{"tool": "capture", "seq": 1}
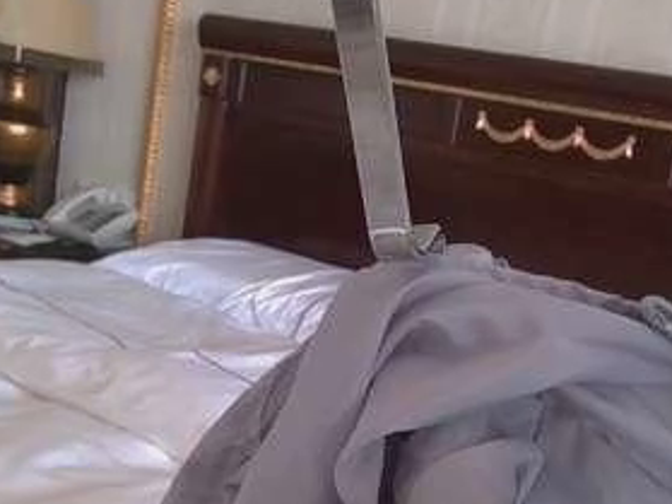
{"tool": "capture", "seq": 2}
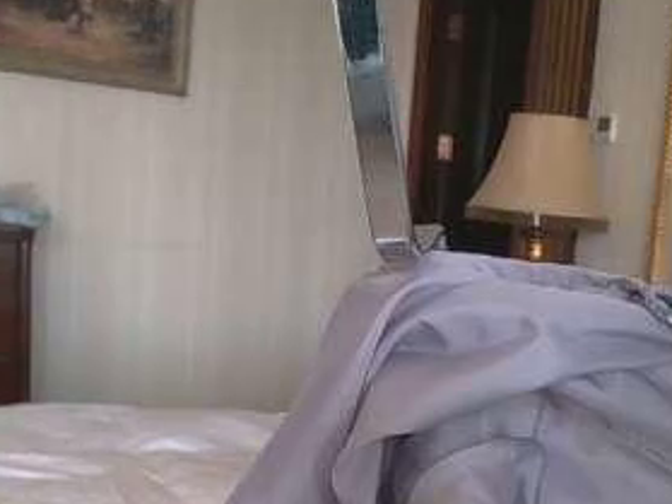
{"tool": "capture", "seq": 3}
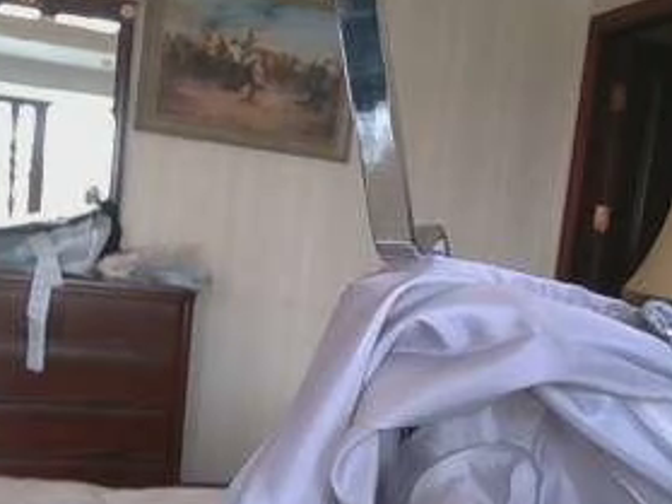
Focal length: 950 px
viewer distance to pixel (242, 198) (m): 3.72
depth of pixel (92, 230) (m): 3.18
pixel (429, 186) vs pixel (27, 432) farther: pixel (429, 186)
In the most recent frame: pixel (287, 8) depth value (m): 3.72
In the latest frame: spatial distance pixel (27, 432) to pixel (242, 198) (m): 1.20
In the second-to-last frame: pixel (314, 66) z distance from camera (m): 4.01
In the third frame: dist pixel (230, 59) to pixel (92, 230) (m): 0.91
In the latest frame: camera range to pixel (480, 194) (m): 3.99
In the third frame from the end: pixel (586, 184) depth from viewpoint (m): 1.91
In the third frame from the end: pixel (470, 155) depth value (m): 2.06
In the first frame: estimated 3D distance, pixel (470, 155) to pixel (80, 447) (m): 1.23
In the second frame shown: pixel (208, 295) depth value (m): 3.89
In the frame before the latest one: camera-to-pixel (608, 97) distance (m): 3.02
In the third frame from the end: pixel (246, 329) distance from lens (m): 1.57
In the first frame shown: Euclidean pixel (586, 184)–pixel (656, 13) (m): 0.35
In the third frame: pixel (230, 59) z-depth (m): 3.67
